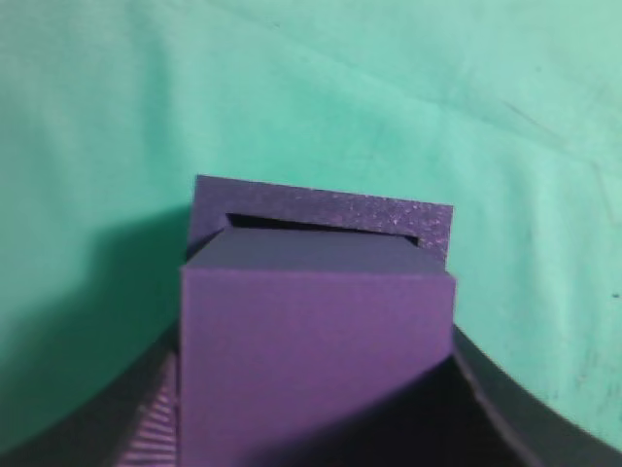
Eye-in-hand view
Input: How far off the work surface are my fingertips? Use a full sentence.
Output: The tool tip's height over the work surface is 11.5 cm.
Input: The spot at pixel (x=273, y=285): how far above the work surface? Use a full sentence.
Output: Measured up from the work surface, the spot at pixel (x=273, y=285) is at 13.8 cm.
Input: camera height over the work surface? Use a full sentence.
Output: The lens's height over the work surface is 23.6 cm.
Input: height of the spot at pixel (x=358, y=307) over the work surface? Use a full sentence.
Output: Relative to the work surface, the height of the spot at pixel (x=358, y=307) is 13.5 cm.
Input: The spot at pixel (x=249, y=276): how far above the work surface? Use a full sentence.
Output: The spot at pixel (x=249, y=276) is 14.0 cm above the work surface.
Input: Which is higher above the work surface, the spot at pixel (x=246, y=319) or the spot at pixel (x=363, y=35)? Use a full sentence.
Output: Of the spot at pixel (x=246, y=319) and the spot at pixel (x=363, y=35), the spot at pixel (x=246, y=319) is higher.
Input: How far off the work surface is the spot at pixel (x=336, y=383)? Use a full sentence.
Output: Measured up from the work surface, the spot at pixel (x=336, y=383) is at 13.4 cm.
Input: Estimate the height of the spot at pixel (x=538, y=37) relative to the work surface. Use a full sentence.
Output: The spot at pixel (x=538, y=37) is 0.0 cm above the work surface.
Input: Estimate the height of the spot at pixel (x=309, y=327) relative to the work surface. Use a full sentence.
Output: Relative to the work surface, the height of the spot at pixel (x=309, y=327) is 13.6 cm.
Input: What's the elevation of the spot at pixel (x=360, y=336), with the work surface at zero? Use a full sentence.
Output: Relative to the work surface, the height of the spot at pixel (x=360, y=336) is 13.4 cm.
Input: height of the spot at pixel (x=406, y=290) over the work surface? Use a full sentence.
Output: The spot at pixel (x=406, y=290) is 13.3 cm above the work surface.
